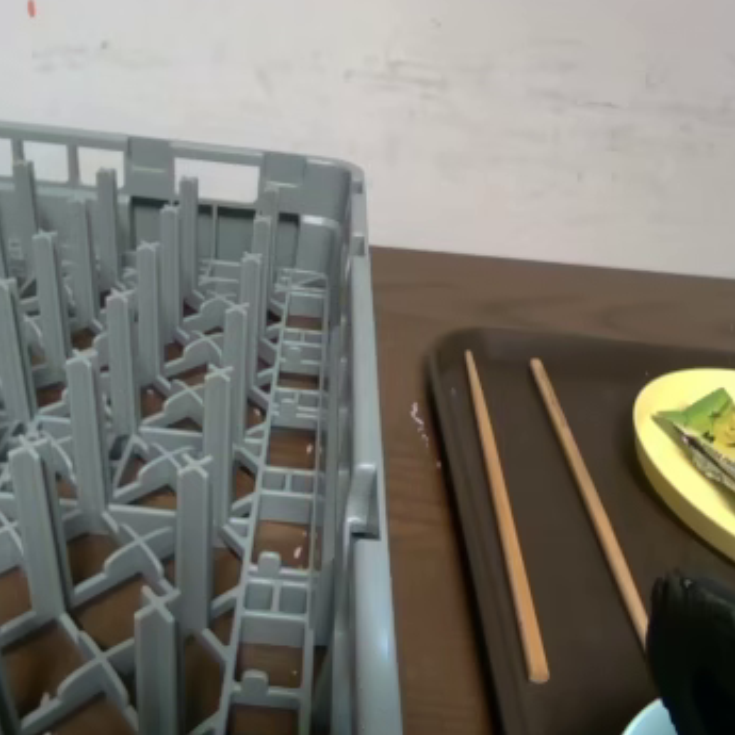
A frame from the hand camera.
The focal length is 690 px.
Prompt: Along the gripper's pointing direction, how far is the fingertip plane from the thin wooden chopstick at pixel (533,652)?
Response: 12.5 cm.

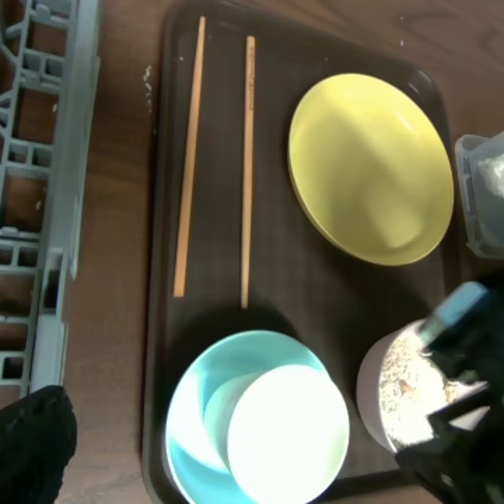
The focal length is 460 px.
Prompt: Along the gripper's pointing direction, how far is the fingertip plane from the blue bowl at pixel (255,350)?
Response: 17.1 cm.

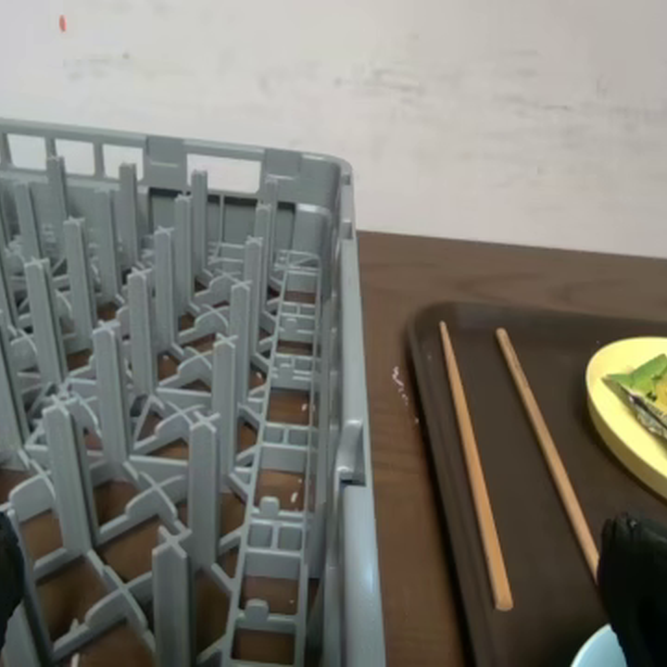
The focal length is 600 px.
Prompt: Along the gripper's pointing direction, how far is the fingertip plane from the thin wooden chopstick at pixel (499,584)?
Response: 12.5 cm.

